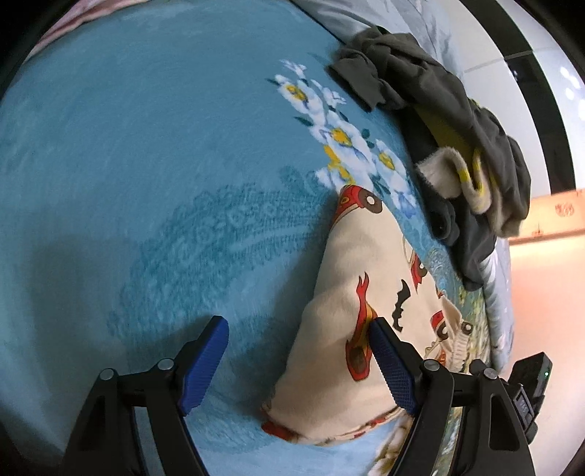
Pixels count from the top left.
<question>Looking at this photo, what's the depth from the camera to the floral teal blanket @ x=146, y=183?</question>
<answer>Roughly 104mm</answer>
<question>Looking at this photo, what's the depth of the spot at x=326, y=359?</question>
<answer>Roughly 109mm</answer>
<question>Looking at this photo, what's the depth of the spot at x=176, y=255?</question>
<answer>Roughly 111mm</answer>
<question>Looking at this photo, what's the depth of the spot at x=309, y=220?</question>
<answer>Roughly 163mm</answer>
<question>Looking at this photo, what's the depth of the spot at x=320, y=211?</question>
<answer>Roughly 171mm</answer>
